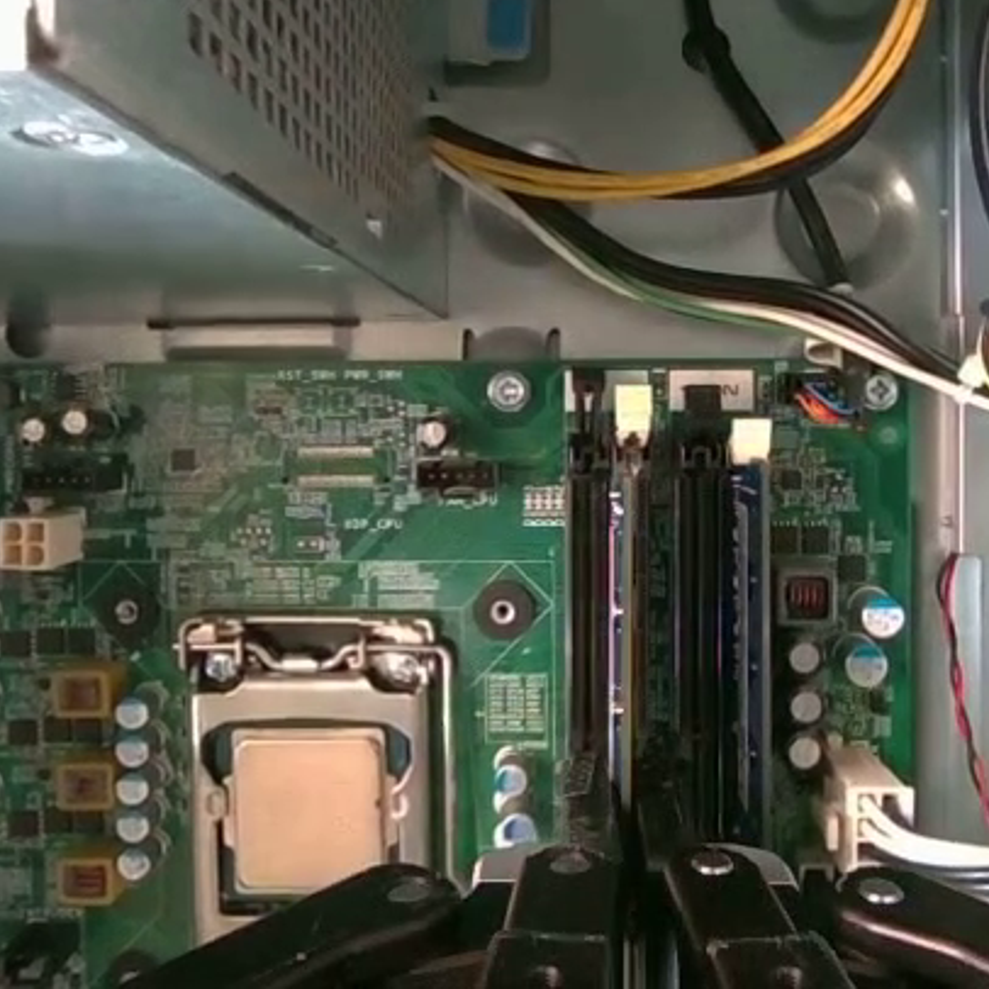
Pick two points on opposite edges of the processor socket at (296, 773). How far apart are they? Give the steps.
Physical span: about 4.9 cm
Endpoints: (193, 780), (446, 765)
Span in the image = sqrt((446 - 193)^2 + (780 - 765)^2) = 253 px
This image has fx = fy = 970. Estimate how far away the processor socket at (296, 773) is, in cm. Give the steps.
Distance from the camera = focal length * physical span / span in the image = 970 * 4.9 / 253 = 18.8 cm
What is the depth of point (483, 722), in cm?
18.9
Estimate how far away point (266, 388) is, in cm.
19.1
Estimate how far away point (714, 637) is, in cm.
17.7
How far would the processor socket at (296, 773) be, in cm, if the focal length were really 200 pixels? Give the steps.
Distance from the camera = focal length * physical span / span in the image = 200 * 4.9 / 253 = 3.9 cm
